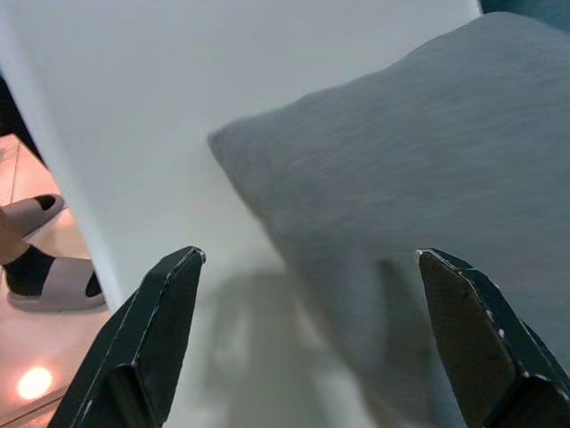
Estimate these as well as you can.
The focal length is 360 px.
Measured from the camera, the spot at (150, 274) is 3.4 inches away.
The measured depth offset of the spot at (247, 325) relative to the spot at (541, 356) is 5.4 inches.
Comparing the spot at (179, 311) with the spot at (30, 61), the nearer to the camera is the spot at (179, 311).
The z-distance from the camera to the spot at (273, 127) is 8.3 inches.
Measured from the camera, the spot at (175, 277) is 3.5 inches away.
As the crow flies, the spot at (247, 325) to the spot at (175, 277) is 5.0 inches.
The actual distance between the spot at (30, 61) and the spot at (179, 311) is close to 7.9 inches.
